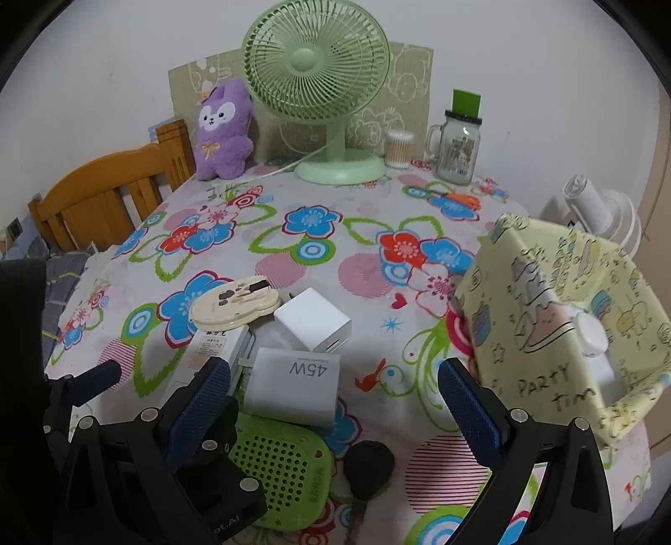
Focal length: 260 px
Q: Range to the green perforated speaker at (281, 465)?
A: The green perforated speaker at (281, 465) sits about 12.6 cm away.
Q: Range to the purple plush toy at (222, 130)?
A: The purple plush toy at (222, 130) sits about 39.5 cm away.
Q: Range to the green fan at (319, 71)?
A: The green fan at (319, 71) sits about 24.4 cm away.
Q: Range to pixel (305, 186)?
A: Pixel (305, 186) sits about 40.3 cm away.
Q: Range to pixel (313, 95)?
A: Pixel (313, 95) sits about 27.9 cm away.
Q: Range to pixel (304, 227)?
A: Pixel (304, 227) sits about 31.0 cm away.
